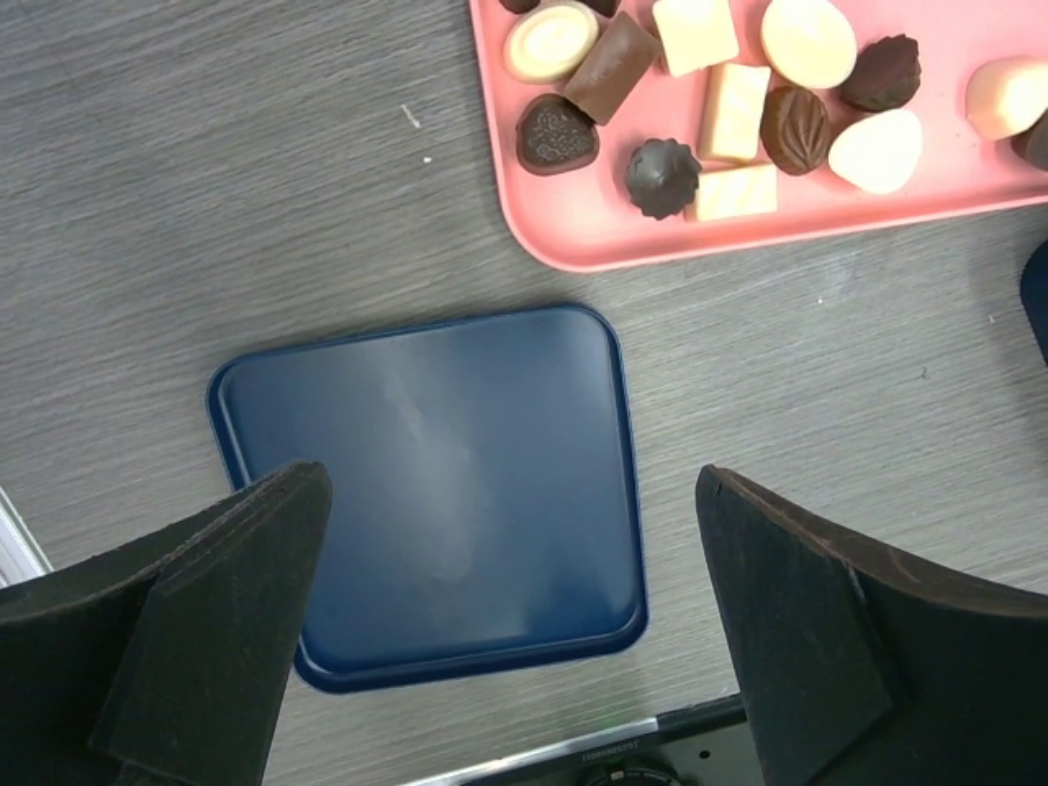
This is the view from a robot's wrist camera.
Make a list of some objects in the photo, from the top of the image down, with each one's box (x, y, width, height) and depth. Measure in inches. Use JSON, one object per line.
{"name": "pink tray", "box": [470, 0, 578, 272], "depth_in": 10.7}
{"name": "white chocolate candy", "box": [761, 0, 97, 90], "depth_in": 9.4}
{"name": "white chocolate candy", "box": [504, 0, 95, 84], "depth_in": 9.4}
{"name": "white chocolate candy", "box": [652, 0, 88, 77], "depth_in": 9.3}
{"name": "dark chocolate candy", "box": [563, 11, 99, 113], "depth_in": 9.4}
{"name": "dark chocolate candy", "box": [840, 34, 82, 79], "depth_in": 9.4}
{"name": "white chocolate candy", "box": [966, 57, 82, 84], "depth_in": 9.8}
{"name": "white chocolate candy", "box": [696, 64, 75, 98], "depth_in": 9.8}
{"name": "dark chocolate candy", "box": [760, 87, 72, 90], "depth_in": 9.9}
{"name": "dark chocolate candy", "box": [517, 93, 82, 82], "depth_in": 9.7}
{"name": "white chocolate candy", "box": [829, 108, 95, 87], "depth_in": 9.9}
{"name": "dark chocolate candy", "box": [626, 139, 75, 82], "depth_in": 9.8}
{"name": "white chocolate candy", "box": [686, 164, 92, 57], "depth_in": 10.1}
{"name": "dark blue tray", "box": [208, 306, 439, 387], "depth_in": 12.4}

